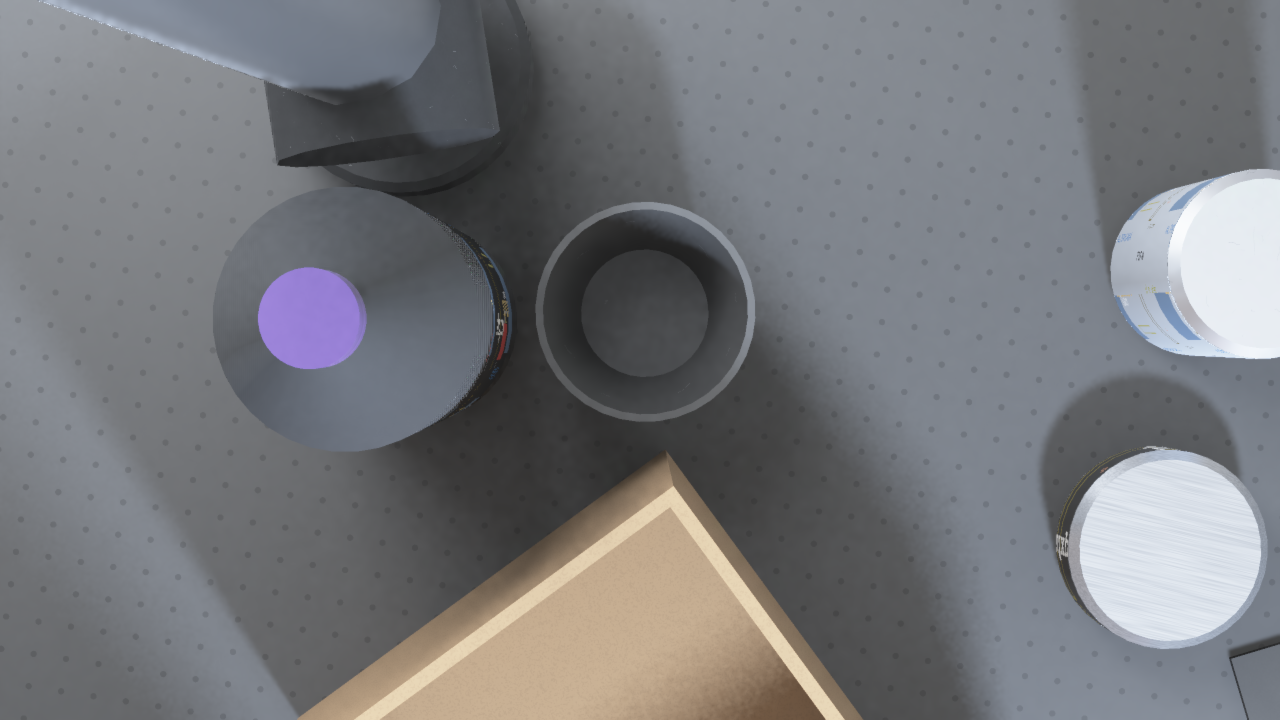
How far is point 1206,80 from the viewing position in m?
0.945

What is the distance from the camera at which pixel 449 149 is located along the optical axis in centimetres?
91.0

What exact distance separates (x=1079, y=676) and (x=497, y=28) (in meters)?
0.379

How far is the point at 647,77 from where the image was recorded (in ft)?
3.100

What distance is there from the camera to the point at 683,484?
0.845 meters

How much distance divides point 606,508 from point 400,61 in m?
0.205

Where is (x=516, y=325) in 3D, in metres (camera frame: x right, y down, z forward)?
(-0.054, -0.015, 0.943)

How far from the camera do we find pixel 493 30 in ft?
2.984

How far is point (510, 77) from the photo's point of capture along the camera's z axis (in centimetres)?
91.0

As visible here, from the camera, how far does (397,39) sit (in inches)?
28.62

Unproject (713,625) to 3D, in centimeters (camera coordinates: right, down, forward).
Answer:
(3.2, 11.7, 94.5)

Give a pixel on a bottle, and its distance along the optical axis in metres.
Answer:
(359, 319), 0.635 metres

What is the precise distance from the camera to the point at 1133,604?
913 millimetres

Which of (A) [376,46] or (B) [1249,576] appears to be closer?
(A) [376,46]

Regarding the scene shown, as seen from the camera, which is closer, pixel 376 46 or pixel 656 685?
pixel 376 46

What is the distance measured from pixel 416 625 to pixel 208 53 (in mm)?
396

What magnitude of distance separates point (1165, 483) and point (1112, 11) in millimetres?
208

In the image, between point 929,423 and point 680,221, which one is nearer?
point 680,221
